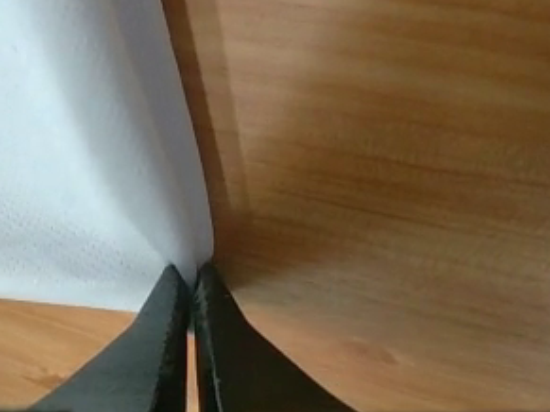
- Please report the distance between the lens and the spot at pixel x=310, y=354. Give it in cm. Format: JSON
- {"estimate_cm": 15.1}
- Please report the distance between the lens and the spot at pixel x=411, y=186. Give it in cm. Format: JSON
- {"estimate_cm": 11.3}
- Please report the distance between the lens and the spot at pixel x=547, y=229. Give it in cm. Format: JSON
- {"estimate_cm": 10.9}
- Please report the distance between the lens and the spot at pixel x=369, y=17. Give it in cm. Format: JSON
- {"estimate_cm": 9.7}
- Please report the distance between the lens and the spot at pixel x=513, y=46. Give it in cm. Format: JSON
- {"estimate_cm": 9.3}
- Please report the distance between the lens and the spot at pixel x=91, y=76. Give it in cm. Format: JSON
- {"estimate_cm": 11.1}
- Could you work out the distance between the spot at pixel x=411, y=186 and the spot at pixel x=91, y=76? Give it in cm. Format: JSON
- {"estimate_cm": 5.2}
